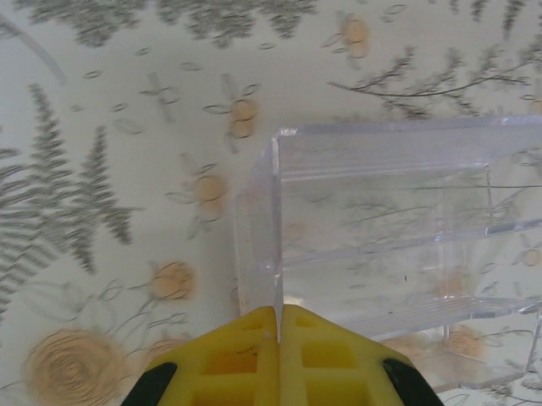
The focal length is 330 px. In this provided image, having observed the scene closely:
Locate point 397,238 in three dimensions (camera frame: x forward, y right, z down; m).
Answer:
(0.163, 0.061, 0.017)

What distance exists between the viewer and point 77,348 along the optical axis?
142 mm

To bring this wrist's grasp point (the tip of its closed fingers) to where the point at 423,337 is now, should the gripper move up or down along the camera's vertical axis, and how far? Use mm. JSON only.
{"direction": "down", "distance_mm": 36}

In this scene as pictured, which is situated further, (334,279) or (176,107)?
(334,279)

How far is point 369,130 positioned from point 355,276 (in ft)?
0.229

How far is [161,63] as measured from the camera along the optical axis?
5.28 inches

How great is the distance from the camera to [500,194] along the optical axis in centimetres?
17.0

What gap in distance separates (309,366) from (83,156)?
0.118 m

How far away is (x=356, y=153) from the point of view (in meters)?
0.152

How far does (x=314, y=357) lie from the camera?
7.3cm

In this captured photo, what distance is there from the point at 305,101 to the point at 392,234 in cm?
7.7

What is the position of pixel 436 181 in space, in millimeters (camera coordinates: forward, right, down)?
(162, 80, -11)

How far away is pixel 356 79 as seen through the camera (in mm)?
149

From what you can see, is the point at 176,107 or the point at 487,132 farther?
the point at 487,132

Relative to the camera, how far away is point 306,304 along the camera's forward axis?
0.519ft

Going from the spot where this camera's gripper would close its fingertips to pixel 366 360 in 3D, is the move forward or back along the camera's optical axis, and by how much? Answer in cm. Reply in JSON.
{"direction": "back", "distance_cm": 3.1}

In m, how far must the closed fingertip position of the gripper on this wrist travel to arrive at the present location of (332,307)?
0.074

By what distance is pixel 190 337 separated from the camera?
15.0cm

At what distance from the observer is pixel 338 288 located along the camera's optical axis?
160mm

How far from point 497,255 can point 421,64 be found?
0.354 feet

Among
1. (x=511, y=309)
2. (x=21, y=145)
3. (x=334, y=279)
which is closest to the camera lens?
(x=21, y=145)

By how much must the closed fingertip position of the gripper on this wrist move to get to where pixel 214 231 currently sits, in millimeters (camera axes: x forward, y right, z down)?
(53, -28, -22)

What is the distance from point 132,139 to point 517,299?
21.3 centimetres

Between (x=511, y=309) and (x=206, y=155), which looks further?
(x=511, y=309)

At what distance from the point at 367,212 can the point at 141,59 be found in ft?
0.393

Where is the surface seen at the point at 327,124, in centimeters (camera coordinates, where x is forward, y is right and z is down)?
(14.9, 2.4, -3.6)

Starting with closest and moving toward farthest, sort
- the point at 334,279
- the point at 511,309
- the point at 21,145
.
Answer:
the point at 21,145, the point at 334,279, the point at 511,309
